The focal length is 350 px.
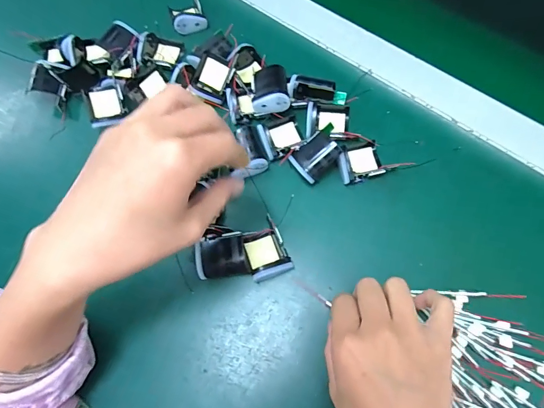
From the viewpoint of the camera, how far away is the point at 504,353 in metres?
0.268

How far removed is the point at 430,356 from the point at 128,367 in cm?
23.2

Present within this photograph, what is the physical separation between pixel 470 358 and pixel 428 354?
0.263 ft

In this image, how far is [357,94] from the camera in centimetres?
35.5

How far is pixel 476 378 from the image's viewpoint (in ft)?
0.868

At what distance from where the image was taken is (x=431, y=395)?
0.205 metres

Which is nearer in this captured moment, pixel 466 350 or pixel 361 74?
pixel 466 350

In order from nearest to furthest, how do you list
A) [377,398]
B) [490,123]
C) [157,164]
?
[157,164]
[377,398]
[490,123]

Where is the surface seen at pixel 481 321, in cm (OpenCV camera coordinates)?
(16.8, 9.4, 27.7)

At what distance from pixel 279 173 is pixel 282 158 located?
1.5cm

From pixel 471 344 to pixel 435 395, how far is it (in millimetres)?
90

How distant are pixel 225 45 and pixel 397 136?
7.98 inches

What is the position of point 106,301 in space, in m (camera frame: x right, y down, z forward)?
(-0.135, 0.079, 0.295)

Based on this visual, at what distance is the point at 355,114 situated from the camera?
0.353 meters

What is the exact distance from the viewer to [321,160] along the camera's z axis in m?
0.314

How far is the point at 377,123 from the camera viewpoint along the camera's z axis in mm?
349

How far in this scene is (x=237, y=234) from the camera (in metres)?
0.299

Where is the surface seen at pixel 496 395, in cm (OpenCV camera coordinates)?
(16.8, 14.3, 25.9)

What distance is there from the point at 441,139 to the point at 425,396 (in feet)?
0.756

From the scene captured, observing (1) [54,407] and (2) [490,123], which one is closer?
(1) [54,407]

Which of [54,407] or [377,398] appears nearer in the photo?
[377,398]

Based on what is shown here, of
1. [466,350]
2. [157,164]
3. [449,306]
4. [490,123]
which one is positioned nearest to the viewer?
[157,164]

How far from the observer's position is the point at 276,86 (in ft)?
1.109
